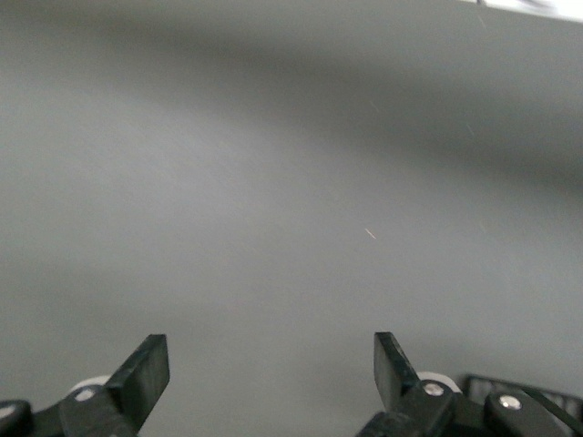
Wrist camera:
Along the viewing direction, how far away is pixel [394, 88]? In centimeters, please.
I'd say 41.6 centimeters.
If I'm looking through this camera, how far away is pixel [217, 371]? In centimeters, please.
Roughly 41.1 centimeters.
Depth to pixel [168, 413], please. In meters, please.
Depth: 0.412 meters.
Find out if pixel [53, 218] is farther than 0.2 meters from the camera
Yes
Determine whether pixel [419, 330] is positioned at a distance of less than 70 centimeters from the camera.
Yes
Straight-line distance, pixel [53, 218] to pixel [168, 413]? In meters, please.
The distance is about 0.275 meters.
